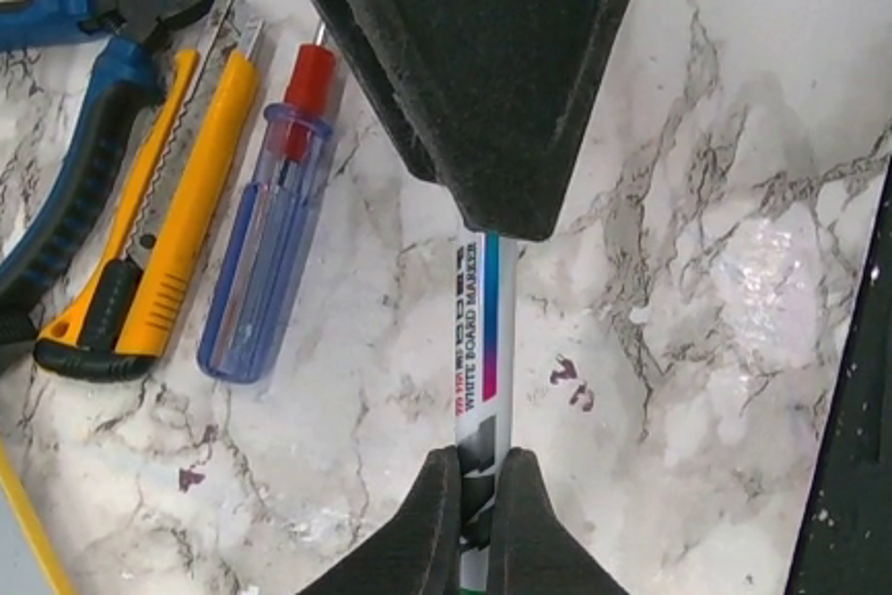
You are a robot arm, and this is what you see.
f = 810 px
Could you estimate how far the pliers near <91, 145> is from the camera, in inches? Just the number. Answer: 10.8
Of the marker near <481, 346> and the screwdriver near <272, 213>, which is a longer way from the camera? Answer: screwdriver
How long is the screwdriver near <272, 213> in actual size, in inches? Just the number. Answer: 4.7
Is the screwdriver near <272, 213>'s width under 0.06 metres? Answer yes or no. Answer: Yes.
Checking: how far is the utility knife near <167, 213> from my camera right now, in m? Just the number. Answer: 0.275
